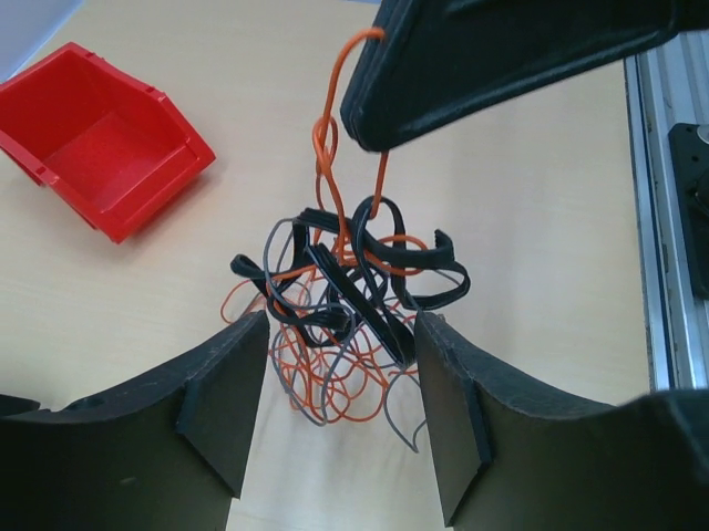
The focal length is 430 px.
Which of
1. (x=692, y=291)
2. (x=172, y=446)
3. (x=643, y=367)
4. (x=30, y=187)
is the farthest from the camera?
(x=30, y=187)

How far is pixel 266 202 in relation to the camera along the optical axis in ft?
1.357

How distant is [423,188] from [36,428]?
0.398 m

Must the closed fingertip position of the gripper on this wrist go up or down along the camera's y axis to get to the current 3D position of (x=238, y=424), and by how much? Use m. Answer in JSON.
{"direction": "down", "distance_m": 0.023}

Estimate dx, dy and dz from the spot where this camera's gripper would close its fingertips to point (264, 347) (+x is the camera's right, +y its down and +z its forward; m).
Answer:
(-0.025, 0.009, -0.007)

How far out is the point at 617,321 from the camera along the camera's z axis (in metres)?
0.347

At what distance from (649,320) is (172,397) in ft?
1.251

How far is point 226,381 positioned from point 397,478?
23.4cm

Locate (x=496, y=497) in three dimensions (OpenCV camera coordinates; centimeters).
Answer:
(2.2, 3.6, 6.8)

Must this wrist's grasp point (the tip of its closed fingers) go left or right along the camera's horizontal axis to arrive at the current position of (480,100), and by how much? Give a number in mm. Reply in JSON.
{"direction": "right", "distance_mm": 38}

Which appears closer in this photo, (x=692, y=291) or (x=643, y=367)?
(x=643, y=367)

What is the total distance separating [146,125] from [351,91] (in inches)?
15.46

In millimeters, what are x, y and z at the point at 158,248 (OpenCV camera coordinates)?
(-181, -21, 392)

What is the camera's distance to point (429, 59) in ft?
0.340

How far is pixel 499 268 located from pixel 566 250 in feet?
0.211

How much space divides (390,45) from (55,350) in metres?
0.373

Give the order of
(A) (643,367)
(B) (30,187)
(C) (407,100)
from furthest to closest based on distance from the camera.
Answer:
(B) (30,187), (A) (643,367), (C) (407,100)

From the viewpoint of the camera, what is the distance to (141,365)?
0.340 metres

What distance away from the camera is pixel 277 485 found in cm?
29.7

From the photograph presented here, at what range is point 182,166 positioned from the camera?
0.392 metres

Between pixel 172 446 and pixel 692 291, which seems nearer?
pixel 172 446

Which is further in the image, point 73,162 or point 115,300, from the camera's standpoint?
point 73,162

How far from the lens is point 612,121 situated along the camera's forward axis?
45.5 centimetres

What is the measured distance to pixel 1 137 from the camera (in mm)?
356

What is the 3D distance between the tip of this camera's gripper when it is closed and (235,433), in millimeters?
54

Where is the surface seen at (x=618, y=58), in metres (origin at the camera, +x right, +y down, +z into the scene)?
(0.067, -0.055, 0.110)

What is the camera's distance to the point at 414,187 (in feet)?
1.371
